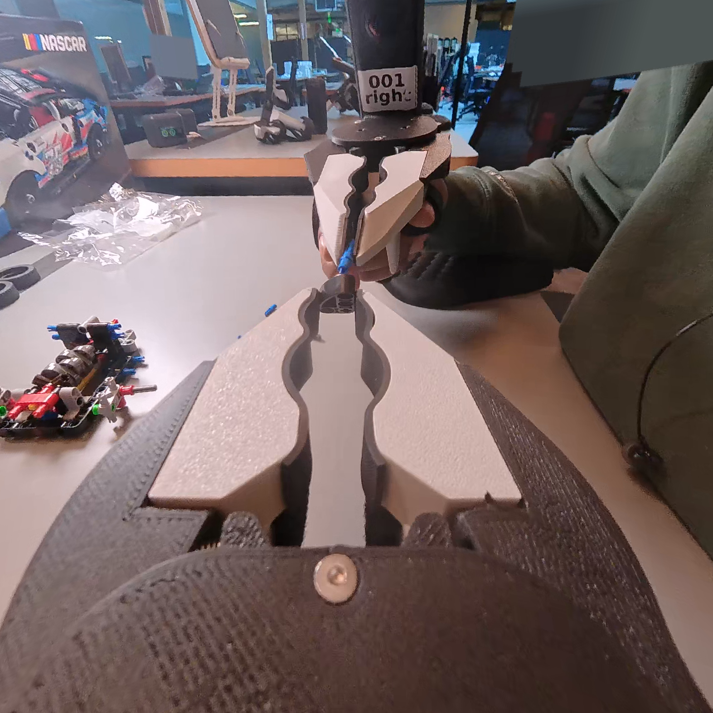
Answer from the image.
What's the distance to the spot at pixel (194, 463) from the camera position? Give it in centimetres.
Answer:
7.0 centimetres.
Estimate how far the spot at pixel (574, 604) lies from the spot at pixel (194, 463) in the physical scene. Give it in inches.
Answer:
2.5 inches.
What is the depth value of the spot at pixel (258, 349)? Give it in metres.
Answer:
0.099 metres.
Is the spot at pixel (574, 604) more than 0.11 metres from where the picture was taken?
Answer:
No.
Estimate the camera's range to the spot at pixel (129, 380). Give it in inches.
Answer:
11.1 inches.
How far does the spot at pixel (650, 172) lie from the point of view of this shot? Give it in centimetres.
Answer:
29.6 centimetres.
